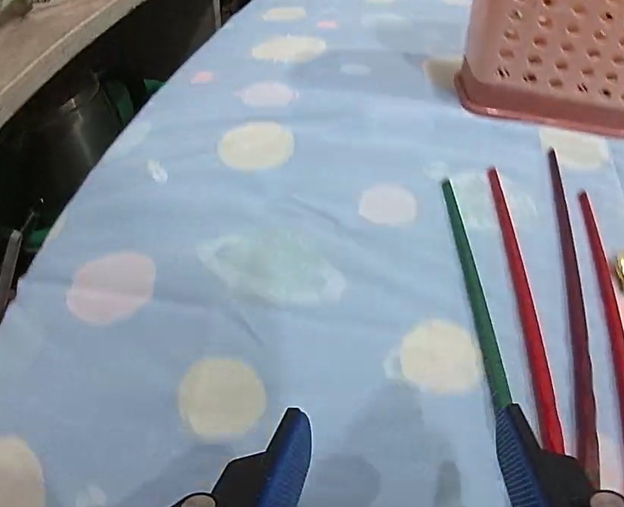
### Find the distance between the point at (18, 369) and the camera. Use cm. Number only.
18.5

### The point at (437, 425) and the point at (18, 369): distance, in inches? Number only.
7.5

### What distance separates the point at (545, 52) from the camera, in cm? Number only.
24.9

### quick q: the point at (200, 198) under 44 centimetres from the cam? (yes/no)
Yes.

